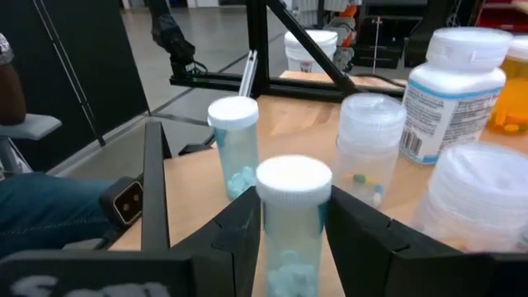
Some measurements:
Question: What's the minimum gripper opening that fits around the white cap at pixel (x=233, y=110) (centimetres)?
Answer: 2.5 centimetres

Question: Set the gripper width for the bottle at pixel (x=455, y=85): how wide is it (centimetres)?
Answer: 5.4 centimetres

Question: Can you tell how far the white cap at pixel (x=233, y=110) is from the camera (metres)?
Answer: 0.134 metres

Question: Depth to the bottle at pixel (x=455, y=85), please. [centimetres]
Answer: 15.1 centimetres

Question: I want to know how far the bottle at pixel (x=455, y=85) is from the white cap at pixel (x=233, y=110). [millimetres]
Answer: 127 millimetres

